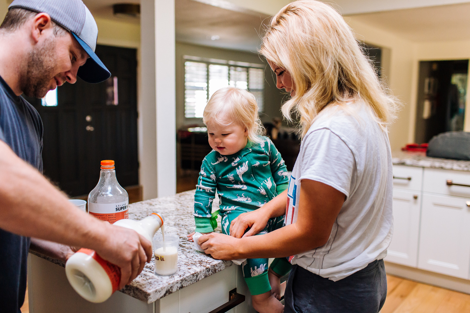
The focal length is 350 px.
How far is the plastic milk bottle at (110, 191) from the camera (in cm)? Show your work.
Opposite edges: (110, 159), (109, 222)
True size ≈ 18.1 cm
Size in the image = √((110 - 109)² + (222 - 159)²) = 63 px
Depth = focal length × true size / size in the image = 350 × 18.1 / 63 = 100.6 cm
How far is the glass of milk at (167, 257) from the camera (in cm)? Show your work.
Opposite edges: (165, 234), (165, 275)
True size ≈ 9.8 cm
Size in the image = 275 - 234 = 41 px
Depth = focal length × true size / size in the image = 350 × 9.8 / 41 = 83.7 cm
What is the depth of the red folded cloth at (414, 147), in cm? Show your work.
Opposite edges: (402, 147), (427, 147)
True size ≈ 26.2 cm
Size in the image = 427 - 402 = 25 px
Depth = focal length × true size / size in the image = 350 × 26.2 / 25 = 366.8 cm
